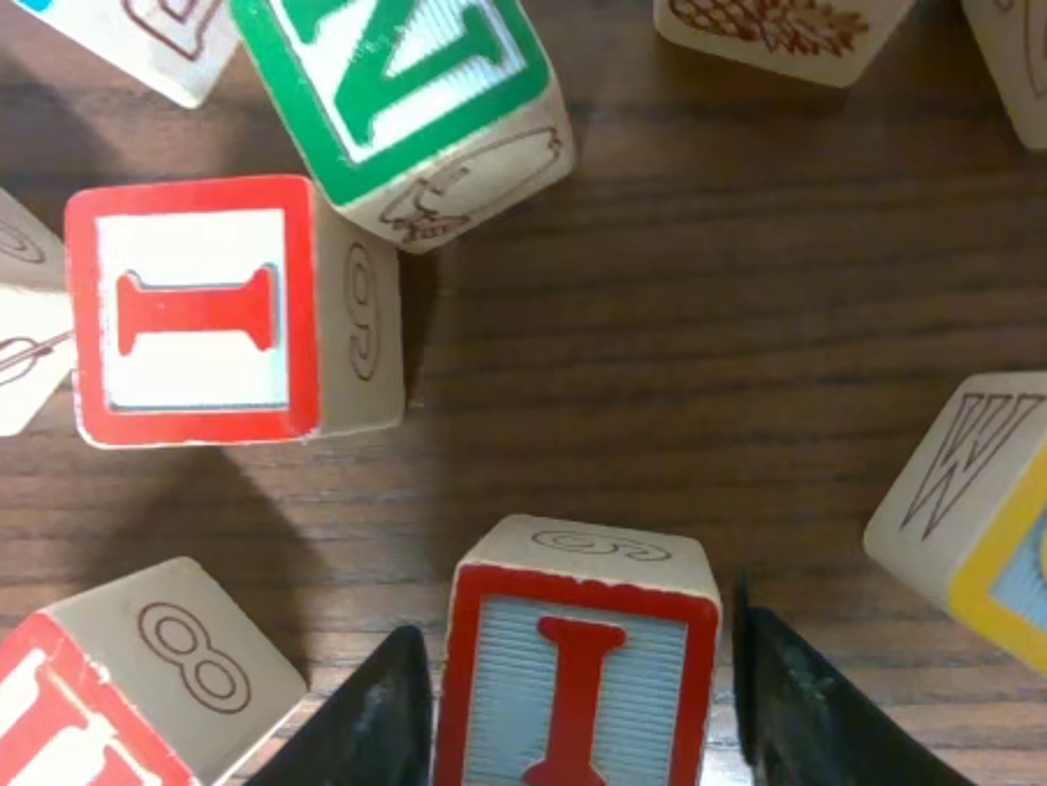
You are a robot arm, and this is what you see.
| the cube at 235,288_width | 0.040 m |
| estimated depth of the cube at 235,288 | 0.086 m |
